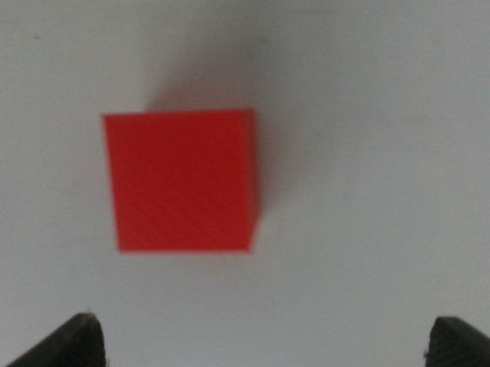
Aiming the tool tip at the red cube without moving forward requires 2.5 cm left and 2.0 cm up.
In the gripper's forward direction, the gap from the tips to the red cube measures 7.1 cm.
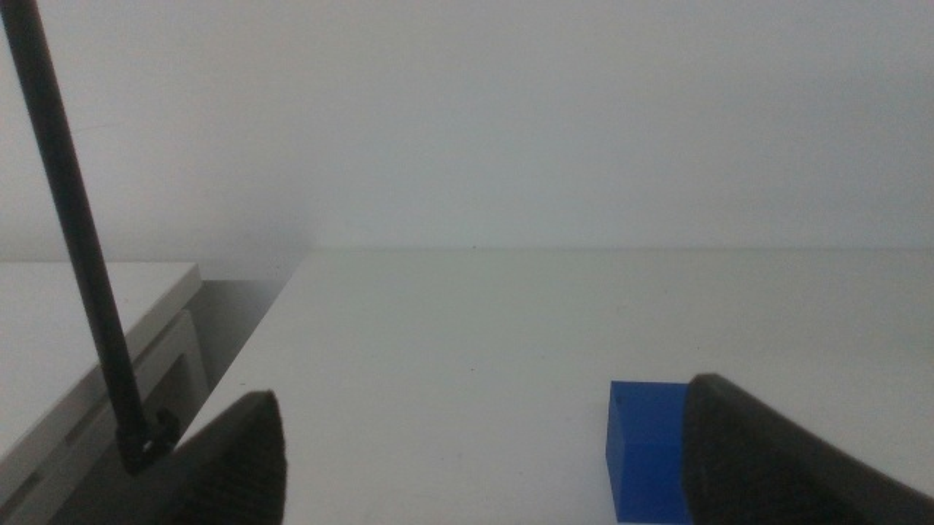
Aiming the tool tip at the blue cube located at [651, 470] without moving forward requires 8.2 cm right and 13.5 cm down.
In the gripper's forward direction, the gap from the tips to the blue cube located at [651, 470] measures 15.3 cm.
